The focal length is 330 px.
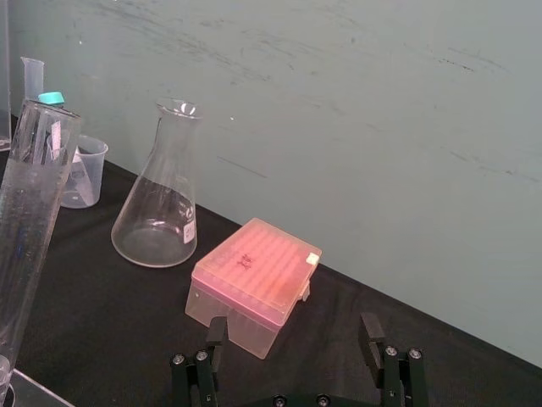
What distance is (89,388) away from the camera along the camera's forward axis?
215mm

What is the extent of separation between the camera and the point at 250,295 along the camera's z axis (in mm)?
259

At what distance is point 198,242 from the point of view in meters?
0.38

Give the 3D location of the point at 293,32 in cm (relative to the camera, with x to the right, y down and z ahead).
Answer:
(3.5, -31.8, 59.9)

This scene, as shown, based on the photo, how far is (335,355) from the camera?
0.30 metres

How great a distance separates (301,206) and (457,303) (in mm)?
370

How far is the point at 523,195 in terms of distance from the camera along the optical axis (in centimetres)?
56.3

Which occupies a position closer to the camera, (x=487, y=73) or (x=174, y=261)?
(x=174, y=261)

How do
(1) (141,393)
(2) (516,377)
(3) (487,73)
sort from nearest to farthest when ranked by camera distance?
(1) (141,393) → (2) (516,377) → (3) (487,73)

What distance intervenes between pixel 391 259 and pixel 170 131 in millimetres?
540

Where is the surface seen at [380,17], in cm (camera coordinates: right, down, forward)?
(17.6, -31.7, 54.7)

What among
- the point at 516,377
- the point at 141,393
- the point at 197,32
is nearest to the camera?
the point at 141,393

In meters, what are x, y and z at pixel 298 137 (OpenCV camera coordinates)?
(0.048, -0.140, 0.660)

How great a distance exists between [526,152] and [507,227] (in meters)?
0.13

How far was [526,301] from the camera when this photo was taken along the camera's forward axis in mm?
619

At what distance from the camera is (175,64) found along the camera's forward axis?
2.283 feet

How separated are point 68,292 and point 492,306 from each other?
711 millimetres

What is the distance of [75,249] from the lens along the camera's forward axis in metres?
0.32

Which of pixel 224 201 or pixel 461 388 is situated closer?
pixel 461 388

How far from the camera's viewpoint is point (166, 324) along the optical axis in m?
0.28

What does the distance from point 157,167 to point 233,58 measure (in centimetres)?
43.8

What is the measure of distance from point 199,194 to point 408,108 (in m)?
0.48

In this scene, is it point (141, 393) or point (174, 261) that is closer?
point (141, 393)
